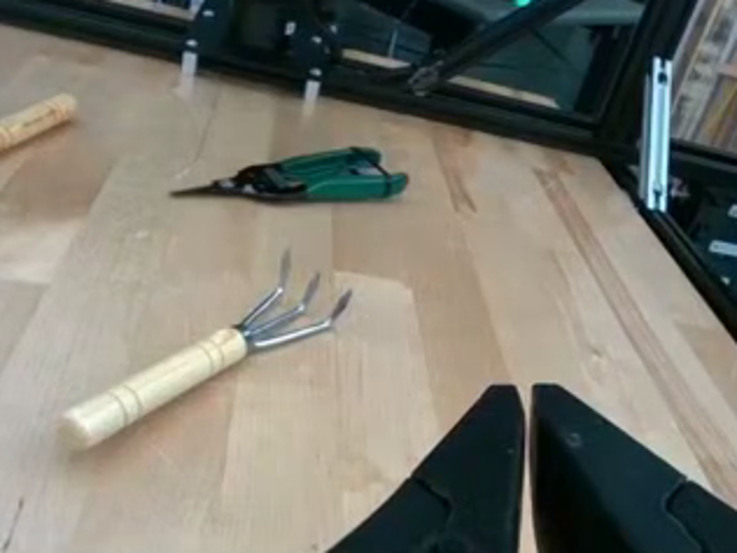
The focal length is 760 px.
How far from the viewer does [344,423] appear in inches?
13.51

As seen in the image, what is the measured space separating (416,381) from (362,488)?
8.2 cm

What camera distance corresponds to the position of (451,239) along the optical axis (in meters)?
0.525

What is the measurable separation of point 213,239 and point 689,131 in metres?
3.646

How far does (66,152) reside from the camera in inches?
19.73

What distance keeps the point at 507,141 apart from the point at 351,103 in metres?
0.157

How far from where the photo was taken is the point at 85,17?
687 mm

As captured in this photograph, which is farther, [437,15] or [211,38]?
[437,15]

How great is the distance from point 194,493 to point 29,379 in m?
0.090

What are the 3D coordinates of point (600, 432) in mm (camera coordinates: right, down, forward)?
(27, 18, 85)

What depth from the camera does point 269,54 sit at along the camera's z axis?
69.3 centimetres

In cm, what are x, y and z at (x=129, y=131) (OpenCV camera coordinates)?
(-16.5, -10.1, 54.7)

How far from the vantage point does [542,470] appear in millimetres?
90

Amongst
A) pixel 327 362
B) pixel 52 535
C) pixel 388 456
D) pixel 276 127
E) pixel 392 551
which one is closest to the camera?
pixel 392 551

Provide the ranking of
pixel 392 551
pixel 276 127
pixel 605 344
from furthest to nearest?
pixel 276 127 > pixel 605 344 > pixel 392 551

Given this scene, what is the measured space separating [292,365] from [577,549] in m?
0.300

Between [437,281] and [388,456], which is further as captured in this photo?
[437,281]

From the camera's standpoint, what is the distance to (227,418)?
331 mm

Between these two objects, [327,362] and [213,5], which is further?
[213,5]

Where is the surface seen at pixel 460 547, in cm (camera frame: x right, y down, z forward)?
(0.8, 2.2, 6.0)

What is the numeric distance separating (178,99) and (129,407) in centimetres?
37.5

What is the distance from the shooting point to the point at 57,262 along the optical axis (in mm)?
399

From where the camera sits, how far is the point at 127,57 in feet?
2.206
